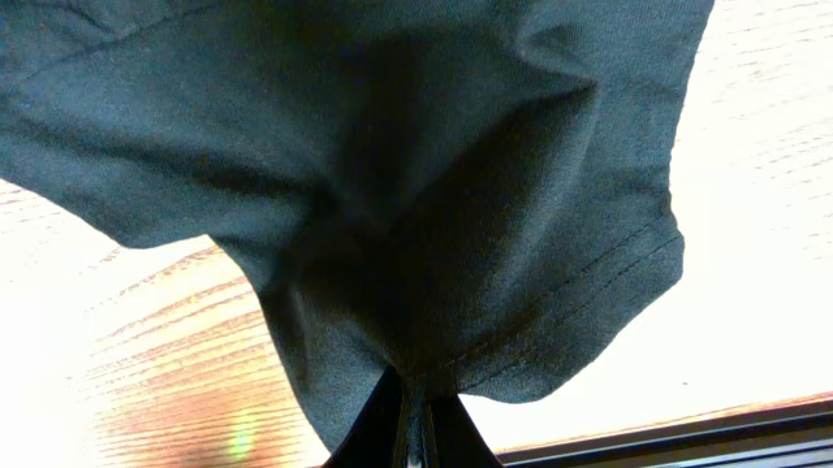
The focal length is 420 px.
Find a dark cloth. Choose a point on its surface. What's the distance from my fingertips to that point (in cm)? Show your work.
Where the fingertips would meet: at (413, 384), depth ≈ 9.5 cm
Dark cloth: at (409, 147), depth ≈ 11.6 cm
Ahead = object depth - fingertip depth = 11.6 - 9.5 = 2.1 cm
Right of the fingertips ≈ -0.1 cm
Down from the fingertips ≈ -5.8 cm
Total distance = √(ahead² + right² + down²) = √(2.1² + (-0.1)² + (-5.8)²) = 6.2 cm
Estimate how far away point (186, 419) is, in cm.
20.8
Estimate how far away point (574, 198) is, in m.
0.121
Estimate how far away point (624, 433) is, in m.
0.238
